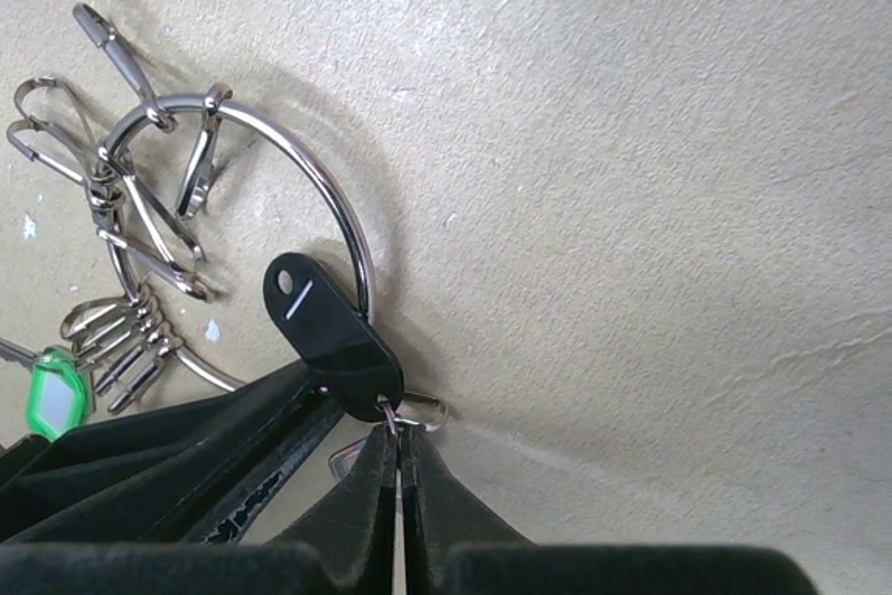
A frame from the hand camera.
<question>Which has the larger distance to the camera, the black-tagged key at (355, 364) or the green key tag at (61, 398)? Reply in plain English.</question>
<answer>Of the black-tagged key at (355, 364) and the green key tag at (61, 398), the one farther from the camera is the green key tag.</answer>
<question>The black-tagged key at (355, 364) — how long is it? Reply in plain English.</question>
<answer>End to end, the black-tagged key at (355, 364) spans about 4.3 centimeters.</answer>
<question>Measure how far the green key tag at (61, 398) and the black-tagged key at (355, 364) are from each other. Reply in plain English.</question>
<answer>The distance separating the green key tag at (61, 398) and the black-tagged key at (355, 364) is roughly 13.0 centimeters.</answer>
